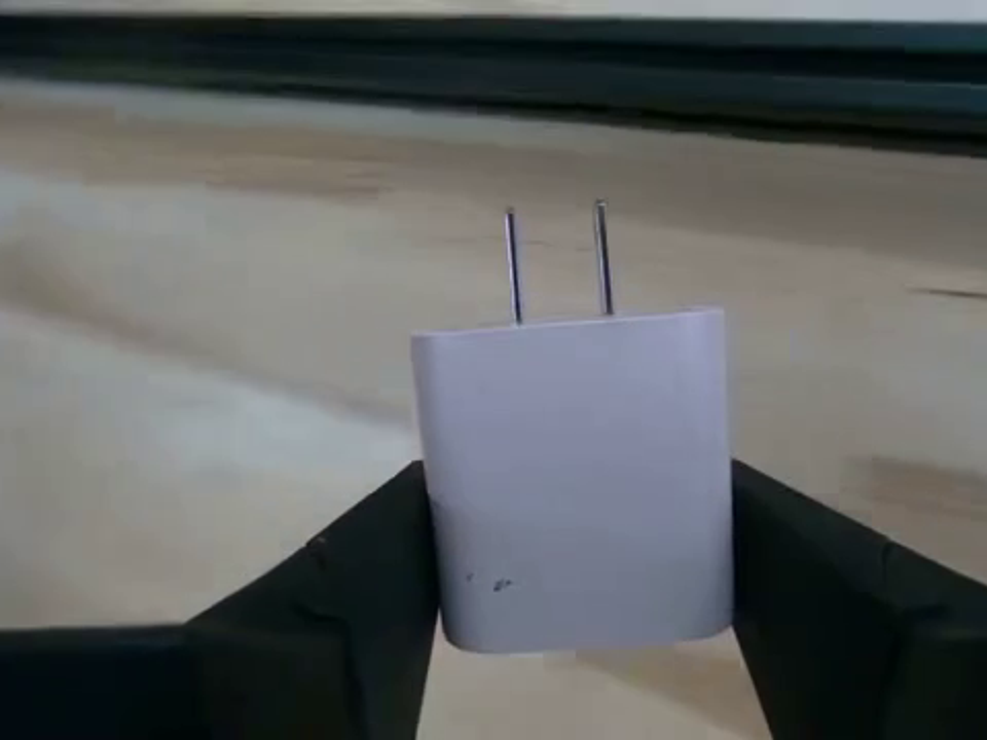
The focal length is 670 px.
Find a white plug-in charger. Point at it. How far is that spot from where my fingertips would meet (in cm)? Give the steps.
Where the fingertips would meet: at (586, 483), depth: about 10.9 cm
White plug-in charger: at (572, 408), depth: about 8.0 cm
Ahead = object depth - fingertip depth = 8.0 - 10.9 = -2.9 cm
Right of the fingertips: about -0.4 cm
Down from the fingertips: about -1.4 cm
Total distance = sqrt(ahead^2 + right^2 + down^2) = sqrt((-2.9)^2 + (-0.4)^2 + (-1.4)^2) = 3.2 cm
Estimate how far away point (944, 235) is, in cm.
15.1
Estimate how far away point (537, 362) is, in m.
0.080
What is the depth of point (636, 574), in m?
0.082
